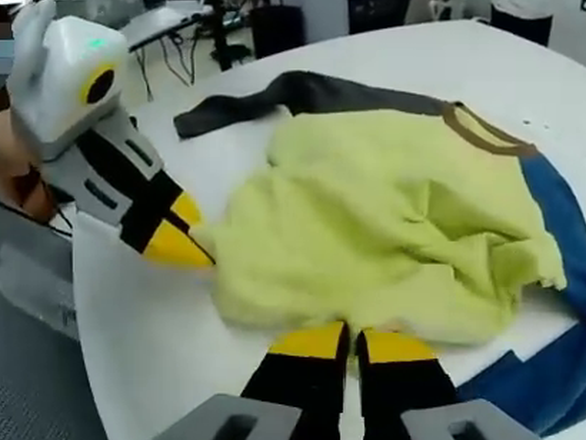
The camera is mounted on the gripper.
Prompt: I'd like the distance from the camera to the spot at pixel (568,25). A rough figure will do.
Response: 1.17 meters

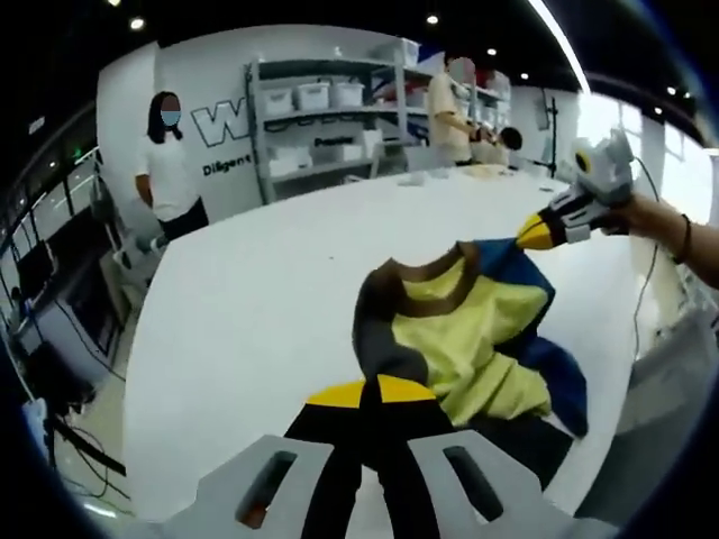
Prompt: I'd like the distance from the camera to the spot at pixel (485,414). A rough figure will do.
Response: 0.18 meters

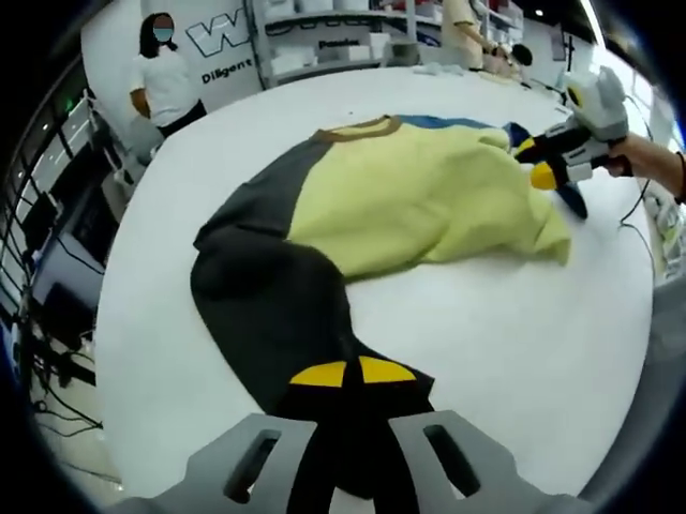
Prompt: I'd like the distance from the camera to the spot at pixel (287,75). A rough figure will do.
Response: 1.38 meters

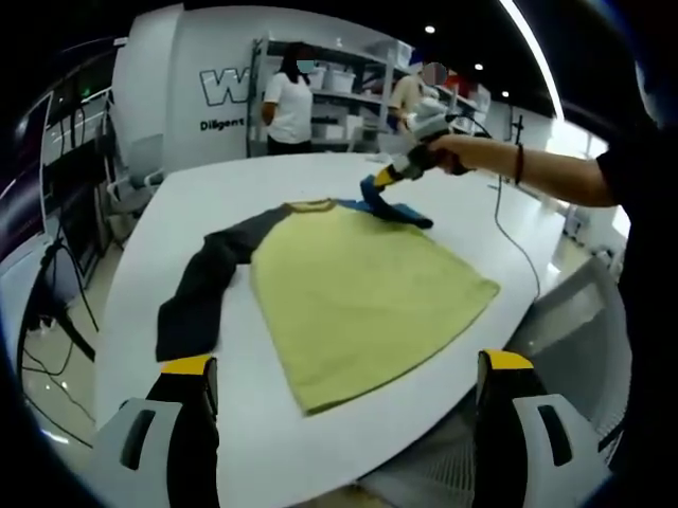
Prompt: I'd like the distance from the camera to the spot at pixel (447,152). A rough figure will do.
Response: 0.32 meters

